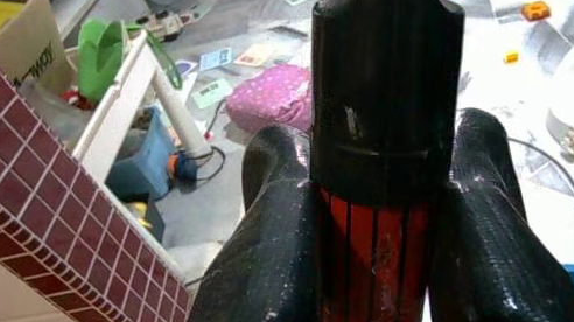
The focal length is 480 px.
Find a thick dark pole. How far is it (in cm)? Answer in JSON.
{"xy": [387, 41], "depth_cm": 6.4}
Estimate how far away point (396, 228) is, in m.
0.07
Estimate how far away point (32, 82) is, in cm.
97.0
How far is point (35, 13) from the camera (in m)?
0.98
